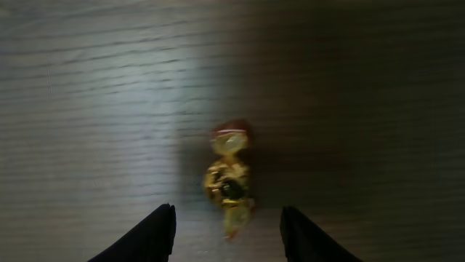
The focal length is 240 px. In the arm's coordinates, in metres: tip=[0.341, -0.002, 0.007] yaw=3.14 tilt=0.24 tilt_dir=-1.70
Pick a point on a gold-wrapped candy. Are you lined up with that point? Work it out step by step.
Gold-wrapped candy: pixel (229, 183)
Where the gripper would land: (231, 200)
Offset right in the picture ≈ -0.002 m
Offset up in the picture ≈ 0.008 m
Picture right, in the arm's axes = (cos(yaw), sin(yaw)) = (cos(3.14), sin(3.14)) = (-1.000, 0.002)
Picture up, in the arm's axes = (-sin(yaw), cos(yaw)) = (-0.002, -1.000)
Move = offset right × picture right + offset up × picture up = -0.002 × (-1.000, 0.002) + 0.008 × (-0.002, -1.000) = (0.002, -0.008) m
Target = tip + move = (0.341, -0.002) + (0.002, -0.008) = (0.343, -0.010) m
Length of the move = √(0.002² + (-0.008)²) = 0.008 m
Lined up (within 0.02 m)? 0.008 < 0.02, so yes
